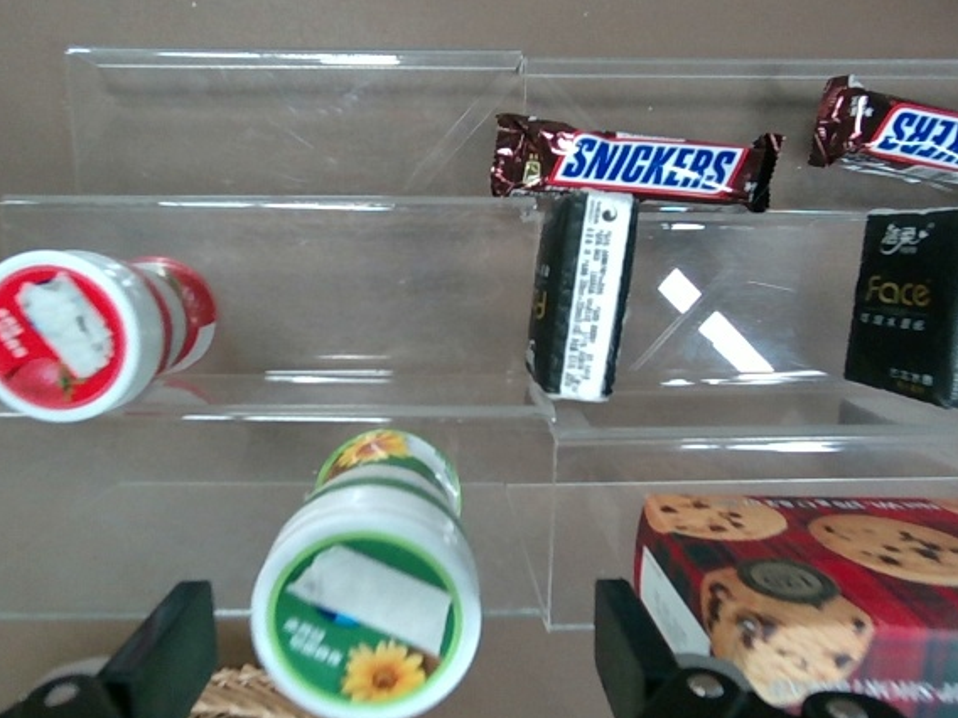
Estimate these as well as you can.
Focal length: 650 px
Say which is more distant from the camera: the sunflower or the red-lidded bottle.
Answer:
red-lidded bottle
Is the width of the sunflower above 4.5 centimeters? (yes/no)
Answer:
no
how far is it the cookie box seen at (812, 609) to the sunflower seen at (385, 673)
Give it in centimetres. Digits only.
Answer:
10.8
